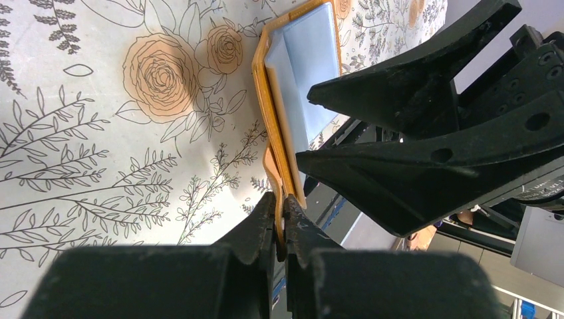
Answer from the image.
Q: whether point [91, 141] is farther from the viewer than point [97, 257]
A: yes
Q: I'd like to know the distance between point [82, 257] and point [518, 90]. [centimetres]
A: 16.9
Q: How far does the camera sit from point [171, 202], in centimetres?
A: 15.4
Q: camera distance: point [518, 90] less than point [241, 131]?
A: yes
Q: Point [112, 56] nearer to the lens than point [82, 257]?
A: no
